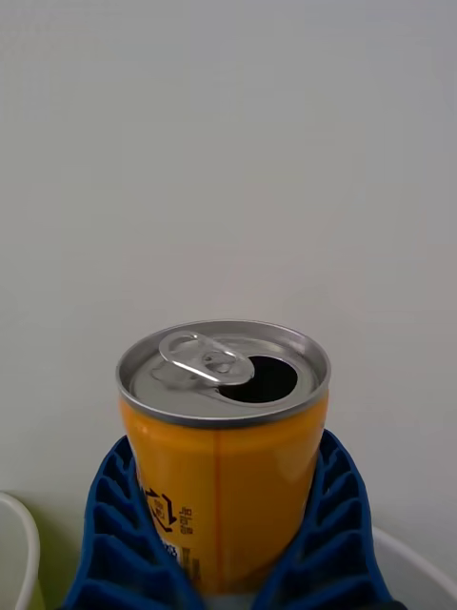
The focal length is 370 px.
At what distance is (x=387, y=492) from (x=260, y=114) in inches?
8.30

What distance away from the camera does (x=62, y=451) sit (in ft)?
0.79

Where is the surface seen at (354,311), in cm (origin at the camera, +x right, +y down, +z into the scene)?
(6.1, 0.2, 17.8)

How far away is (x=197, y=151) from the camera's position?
163 millimetres

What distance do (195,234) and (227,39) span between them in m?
0.08

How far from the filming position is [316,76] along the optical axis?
147mm

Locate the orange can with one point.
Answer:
(224, 457)

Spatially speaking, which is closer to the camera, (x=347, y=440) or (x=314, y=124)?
(x=314, y=124)

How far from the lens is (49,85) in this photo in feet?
0.53

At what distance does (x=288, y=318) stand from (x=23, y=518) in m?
0.22

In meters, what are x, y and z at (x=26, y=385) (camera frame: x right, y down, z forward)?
(-0.122, 0.048, 0.225)

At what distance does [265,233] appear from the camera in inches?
6.77

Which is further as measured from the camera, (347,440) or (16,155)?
(347,440)

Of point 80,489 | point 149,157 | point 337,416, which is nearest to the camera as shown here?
point 149,157

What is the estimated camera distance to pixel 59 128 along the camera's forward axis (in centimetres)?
16.9

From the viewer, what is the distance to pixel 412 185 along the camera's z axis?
0.15m

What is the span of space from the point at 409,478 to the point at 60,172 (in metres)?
0.24

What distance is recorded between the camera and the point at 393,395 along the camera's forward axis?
191mm
